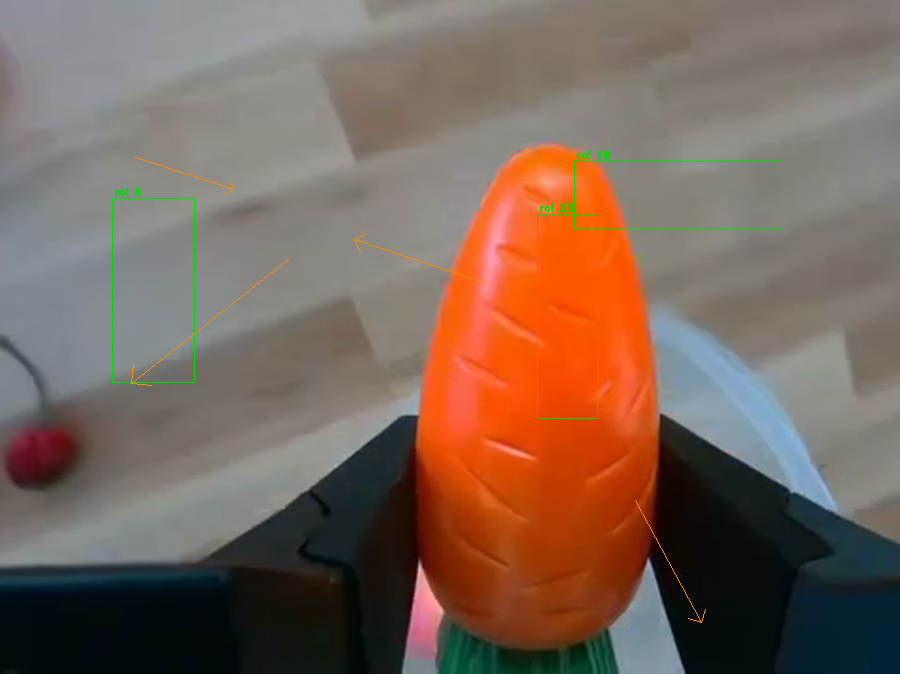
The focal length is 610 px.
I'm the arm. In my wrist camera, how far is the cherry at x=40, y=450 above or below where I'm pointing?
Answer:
Down: 49 millimeters.
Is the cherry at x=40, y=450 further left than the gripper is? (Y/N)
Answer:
Y.
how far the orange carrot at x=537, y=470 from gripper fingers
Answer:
30 millimeters.
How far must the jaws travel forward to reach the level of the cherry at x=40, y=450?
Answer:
82 millimeters.
